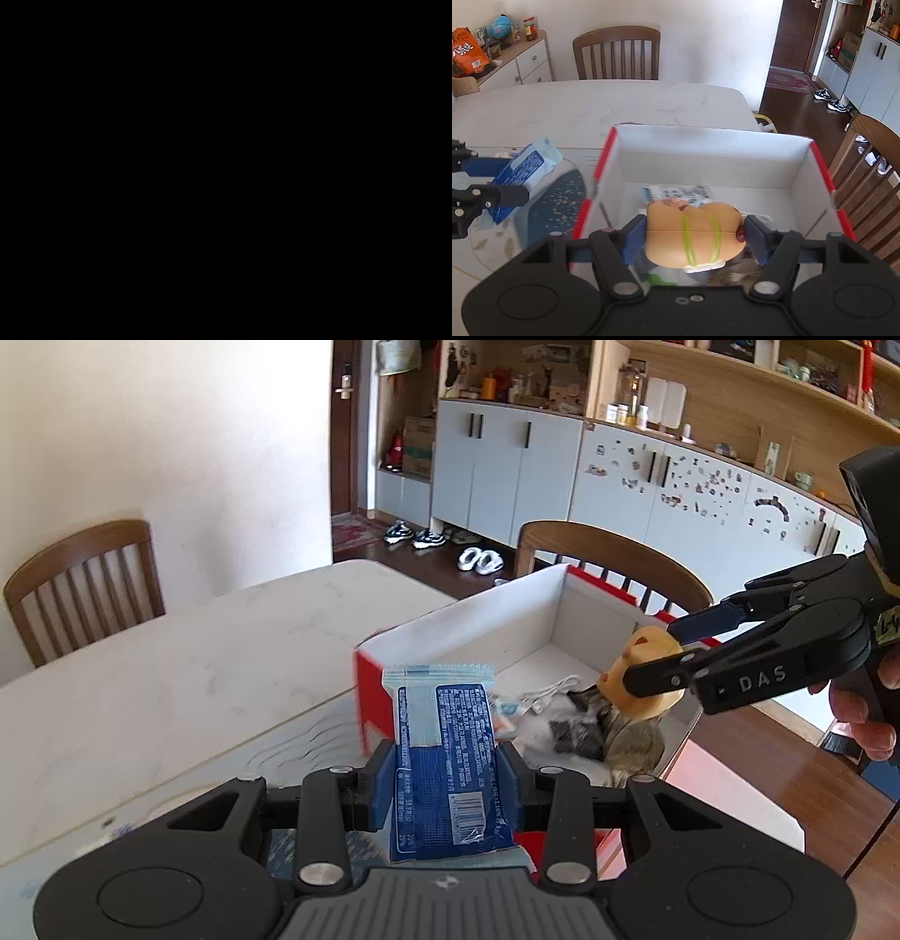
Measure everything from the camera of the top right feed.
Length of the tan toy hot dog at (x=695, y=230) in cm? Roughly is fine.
5
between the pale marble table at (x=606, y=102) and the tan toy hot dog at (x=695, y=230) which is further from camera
pale marble table
